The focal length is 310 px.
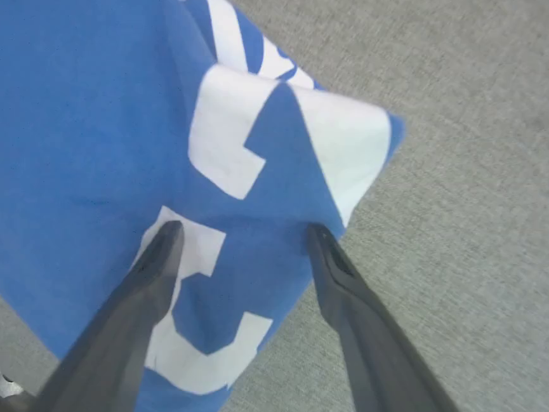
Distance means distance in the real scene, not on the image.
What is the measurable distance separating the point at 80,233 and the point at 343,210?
102 mm

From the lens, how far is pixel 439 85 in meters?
0.122

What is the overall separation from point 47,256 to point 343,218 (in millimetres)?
119

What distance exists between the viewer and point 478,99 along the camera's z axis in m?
0.123

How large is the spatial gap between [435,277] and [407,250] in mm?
15

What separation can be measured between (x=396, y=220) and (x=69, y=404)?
115 mm

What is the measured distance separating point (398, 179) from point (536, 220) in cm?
5.5

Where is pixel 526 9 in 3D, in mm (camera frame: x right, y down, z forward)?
(94, -73, 123)

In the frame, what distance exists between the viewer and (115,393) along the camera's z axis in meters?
0.057

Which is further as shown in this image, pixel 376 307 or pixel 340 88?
pixel 340 88

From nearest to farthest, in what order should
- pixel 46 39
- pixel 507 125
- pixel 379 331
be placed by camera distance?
pixel 379 331
pixel 46 39
pixel 507 125

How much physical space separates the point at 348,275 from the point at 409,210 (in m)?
0.051

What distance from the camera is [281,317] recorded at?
0.126 m

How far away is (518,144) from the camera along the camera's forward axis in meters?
0.126

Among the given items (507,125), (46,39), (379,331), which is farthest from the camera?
(507,125)

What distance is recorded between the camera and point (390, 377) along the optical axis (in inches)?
2.54

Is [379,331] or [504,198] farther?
[504,198]

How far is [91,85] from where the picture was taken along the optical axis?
0.356 ft

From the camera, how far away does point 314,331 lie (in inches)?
5.08

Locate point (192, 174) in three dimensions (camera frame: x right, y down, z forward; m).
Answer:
(-0.030, -0.011, 0.111)

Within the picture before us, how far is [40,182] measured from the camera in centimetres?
11.6

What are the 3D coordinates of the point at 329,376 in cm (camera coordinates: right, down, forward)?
(2.2, 7.0, 13.2)

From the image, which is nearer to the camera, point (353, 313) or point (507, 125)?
point (353, 313)
